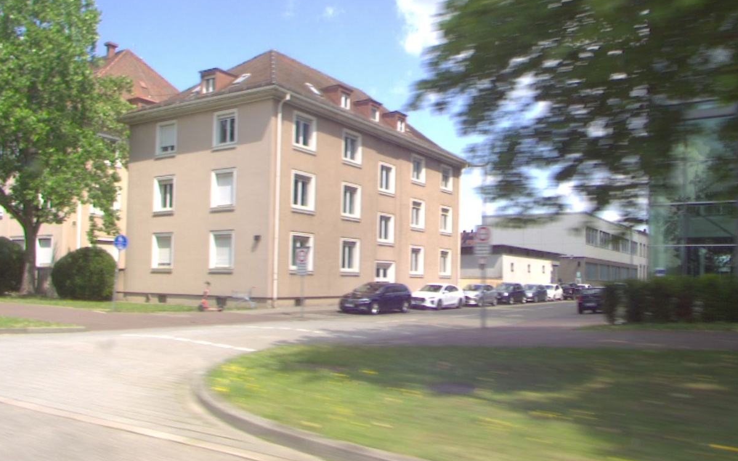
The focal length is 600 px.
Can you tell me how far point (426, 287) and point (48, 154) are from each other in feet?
76.5

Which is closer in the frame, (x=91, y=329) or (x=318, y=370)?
(x=318, y=370)

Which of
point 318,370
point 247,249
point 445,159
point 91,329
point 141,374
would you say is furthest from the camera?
point 445,159

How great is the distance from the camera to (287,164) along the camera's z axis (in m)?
30.2

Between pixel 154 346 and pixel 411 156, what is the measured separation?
2847 centimetres

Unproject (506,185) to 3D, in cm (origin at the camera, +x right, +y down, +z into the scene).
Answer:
(196, -62, 855)

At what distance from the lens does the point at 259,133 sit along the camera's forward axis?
30.0m

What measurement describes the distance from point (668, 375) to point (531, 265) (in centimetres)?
5192

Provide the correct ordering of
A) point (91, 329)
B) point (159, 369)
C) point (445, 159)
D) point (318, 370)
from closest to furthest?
1. point (318, 370)
2. point (159, 369)
3. point (91, 329)
4. point (445, 159)

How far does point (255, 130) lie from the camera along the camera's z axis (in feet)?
99.0

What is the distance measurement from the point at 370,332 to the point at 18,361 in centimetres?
1043

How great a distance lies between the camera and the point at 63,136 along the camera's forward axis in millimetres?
34136

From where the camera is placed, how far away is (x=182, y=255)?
32.7m

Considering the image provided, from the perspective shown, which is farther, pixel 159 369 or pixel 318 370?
pixel 159 369

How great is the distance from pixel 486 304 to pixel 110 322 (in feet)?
82.2

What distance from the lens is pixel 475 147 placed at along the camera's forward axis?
916cm

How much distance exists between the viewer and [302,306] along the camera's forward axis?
3116 centimetres

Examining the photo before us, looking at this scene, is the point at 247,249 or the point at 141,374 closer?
the point at 141,374

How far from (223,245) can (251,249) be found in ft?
7.47

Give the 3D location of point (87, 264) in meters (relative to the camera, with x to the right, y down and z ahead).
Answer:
(-15.28, 1.85, 34.08)

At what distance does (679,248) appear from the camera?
2805 centimetres

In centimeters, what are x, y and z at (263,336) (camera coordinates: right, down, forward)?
(-279, 275, 1628)

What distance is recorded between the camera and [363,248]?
35.3 m
